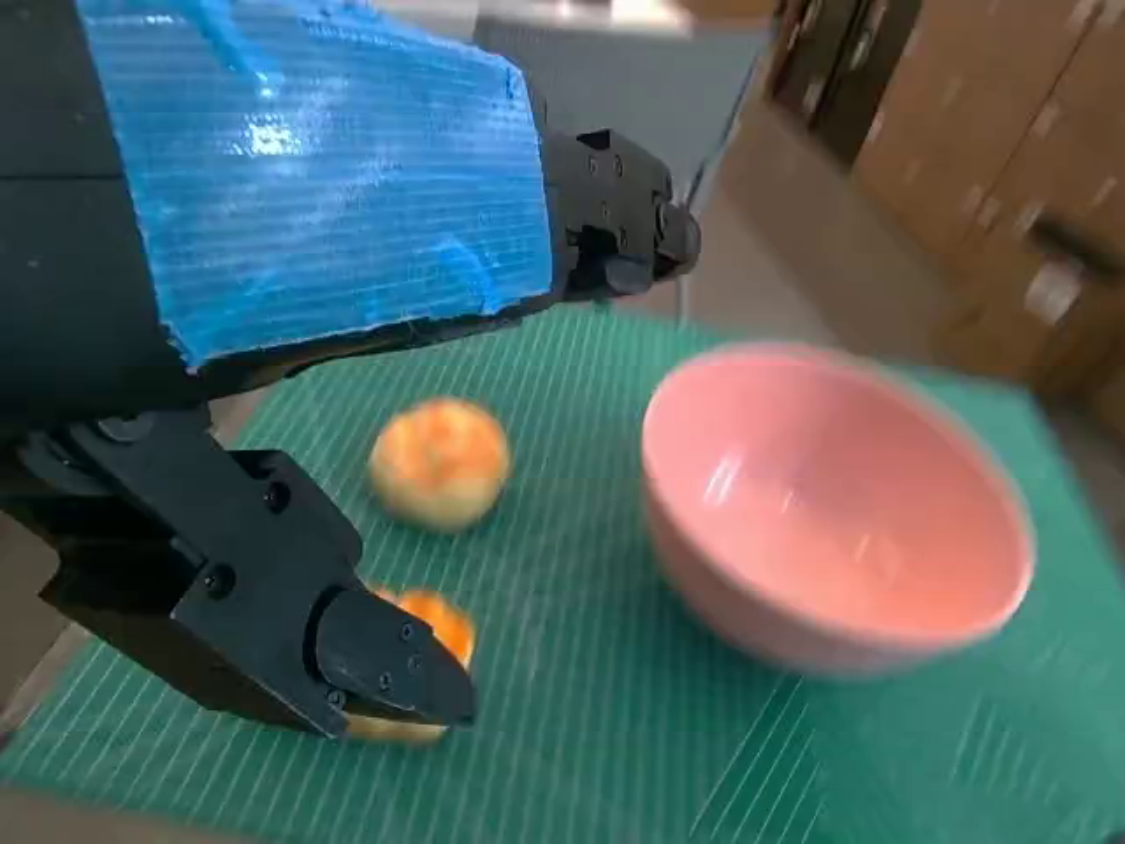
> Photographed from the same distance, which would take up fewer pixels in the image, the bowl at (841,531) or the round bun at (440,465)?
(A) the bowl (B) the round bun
B
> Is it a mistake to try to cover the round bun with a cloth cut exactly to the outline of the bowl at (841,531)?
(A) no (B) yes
A
